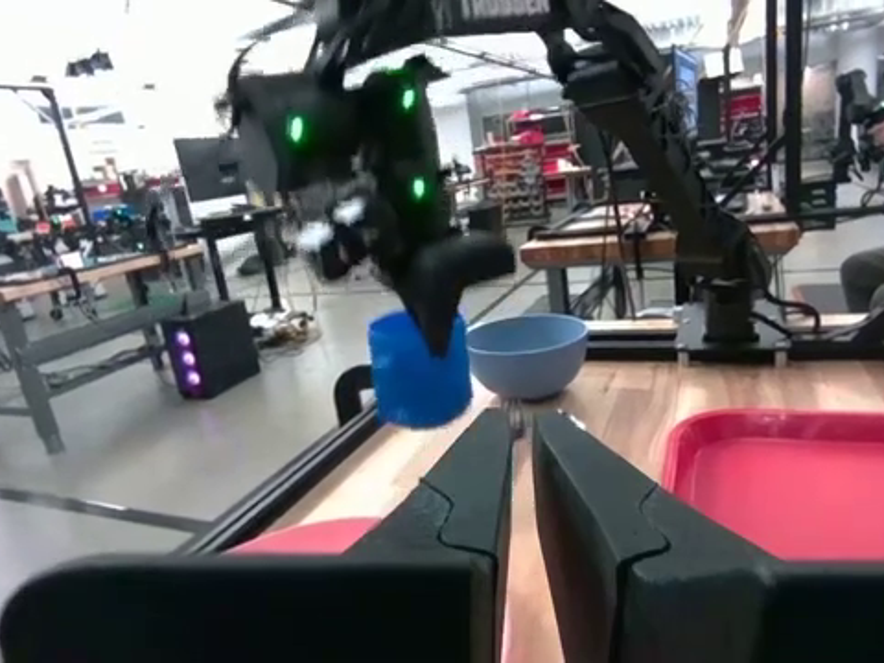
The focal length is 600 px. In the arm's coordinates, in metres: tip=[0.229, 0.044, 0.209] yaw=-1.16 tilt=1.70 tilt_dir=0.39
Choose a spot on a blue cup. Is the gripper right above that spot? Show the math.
Blue cup: pixel (418, 380)
Going straight down, the gripper lands: below the image
Error right in the image ≈ -0.069 m
Error up in the image ≈ 0.383 m
Image right, in the arm's axes = (cos(yaw), sin(yaw)) = (cos(-1.16), sin(-1.16)) = (0.399, -0.917)
Image up, in the arm's axes = (-sin(yaw), cos(yaw)) = (0.917, 0.399)
Move = error right · image right + error up · image up = -0.069 · (0.399, -0.917) + 0.383 · (0.917, 0.399) = (0.324, 0.216) m
Target = tip + move = (0.229, 0.044) + (0.324, 0.216) = (0.553, 0.260) m
Length of the move = √(0.324² + 0.216²) = 0.389 m
Lined up (within 0.02 m)? 0.389 ≥ 0.02, so no
